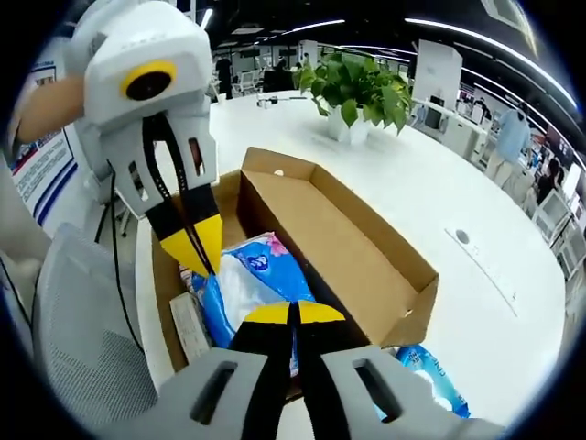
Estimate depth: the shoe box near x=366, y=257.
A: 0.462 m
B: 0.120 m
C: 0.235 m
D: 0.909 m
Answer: C
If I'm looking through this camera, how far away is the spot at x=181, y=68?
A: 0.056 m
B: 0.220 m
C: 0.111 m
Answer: A
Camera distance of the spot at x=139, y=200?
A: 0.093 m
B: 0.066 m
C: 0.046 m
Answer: A
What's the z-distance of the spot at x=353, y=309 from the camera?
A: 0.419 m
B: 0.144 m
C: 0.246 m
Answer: B
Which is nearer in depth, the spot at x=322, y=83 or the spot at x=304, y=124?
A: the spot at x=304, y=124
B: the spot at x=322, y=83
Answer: B
